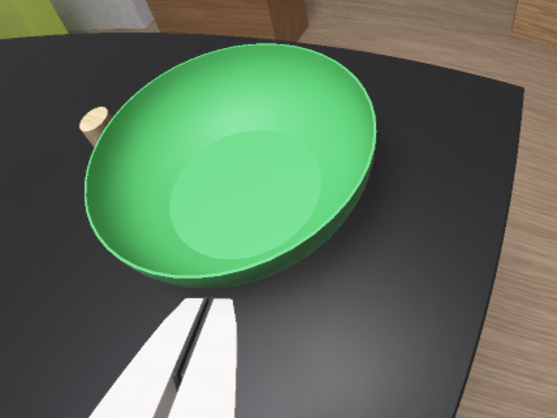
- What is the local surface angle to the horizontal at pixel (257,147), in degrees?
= 0
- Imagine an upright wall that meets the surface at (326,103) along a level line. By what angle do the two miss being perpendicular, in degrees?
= 54
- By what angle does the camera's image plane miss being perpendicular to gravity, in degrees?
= 35
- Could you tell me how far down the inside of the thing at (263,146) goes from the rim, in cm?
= 5
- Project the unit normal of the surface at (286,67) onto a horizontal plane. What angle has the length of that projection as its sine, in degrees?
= 73
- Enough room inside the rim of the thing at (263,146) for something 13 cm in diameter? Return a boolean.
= True
